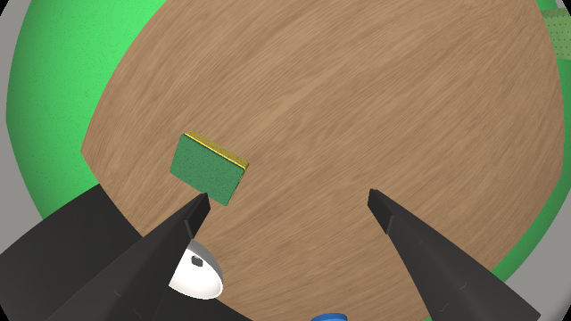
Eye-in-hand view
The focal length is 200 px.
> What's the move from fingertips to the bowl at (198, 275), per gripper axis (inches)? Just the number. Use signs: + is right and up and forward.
(-6.6, -9.8, 4.8)
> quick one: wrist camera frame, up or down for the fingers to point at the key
down
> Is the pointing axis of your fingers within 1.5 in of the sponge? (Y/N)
N
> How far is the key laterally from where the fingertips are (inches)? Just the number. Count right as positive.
-6.4
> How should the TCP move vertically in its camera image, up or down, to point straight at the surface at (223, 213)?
down
